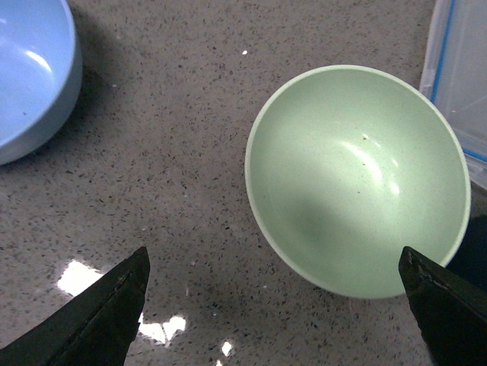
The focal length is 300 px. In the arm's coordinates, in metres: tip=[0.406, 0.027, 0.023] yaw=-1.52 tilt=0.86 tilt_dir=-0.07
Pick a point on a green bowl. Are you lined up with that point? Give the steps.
Green bowl: at (358, 179)
Spot straight below the gripper: (232, 271)
Error right in the picture ≈ 0.086 m
Error up in the picture ≈ 0.065 m
Picture right, in the arm's axes = (cos(yaw), sin(yaw)) = (cos(-1.52), sin(-1.52)) = (0.051, -0.999)
Picture up, in the arm's axes = (-sin(yaw), cos(yaw)) = (0.999, 0.051)
Move = error right × picture right + error up × picture up = 0.086 × (0.051, -0.999) + 0.065 × (0.999, 0.051) = (0.069, -0.083) m
Goal = tip + move = (0.406, 0.027) + (0.069, -0.083) = (0.475, -0.056) m
Length of the move = √(0.069² + (-0.083)²) = 0.108 m
Lined up (within 0.02 m)? 0.108 ≥ 0.02, so no
